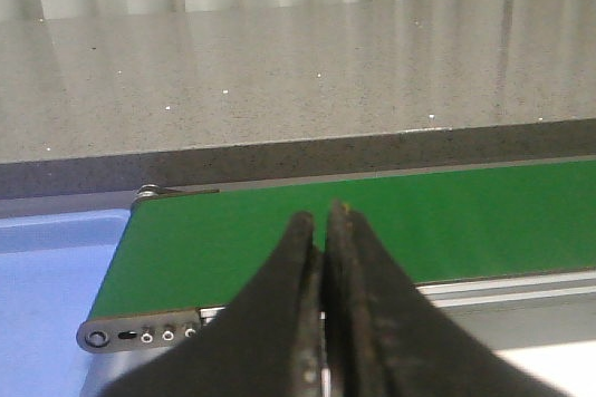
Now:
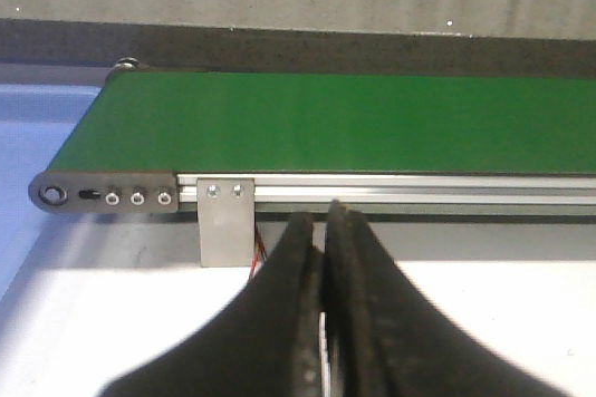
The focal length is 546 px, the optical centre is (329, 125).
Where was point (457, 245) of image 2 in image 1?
hidden
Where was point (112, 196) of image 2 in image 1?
[146, 336]
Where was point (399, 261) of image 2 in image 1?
hidden
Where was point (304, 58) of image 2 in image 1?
[304, 164]
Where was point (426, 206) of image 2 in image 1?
hidden
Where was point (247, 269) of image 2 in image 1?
hidden
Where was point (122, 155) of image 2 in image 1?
[151, 294]
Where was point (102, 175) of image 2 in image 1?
[136, 317]
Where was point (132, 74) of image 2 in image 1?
[153, 202]
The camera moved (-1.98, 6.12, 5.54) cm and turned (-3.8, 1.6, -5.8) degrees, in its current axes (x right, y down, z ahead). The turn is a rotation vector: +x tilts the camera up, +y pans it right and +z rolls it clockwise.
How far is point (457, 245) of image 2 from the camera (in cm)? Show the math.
Same point in image 1: hidden, so can't triangulate
Estimated depth ≈ 38.7 cm
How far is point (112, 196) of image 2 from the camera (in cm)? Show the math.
Same point in image 1: (146, 336)
Lens distortion: small
Corrected for the turn = (146, 336) rotated by (3.8, -1.6, 5.8) degrees = (115, 277)
Shift in y = 277 - 196 = 81 px
Pixels from centre = 277 - 125 = 152 px
Depth = (focal length * move down - pixels from centre * move ahead) / shift = (546 * 6.12 - 152 * 5.54) / 81 = (3341.52 - 842.08) / 81 = 2499.44 / 81 = 30.9 cm
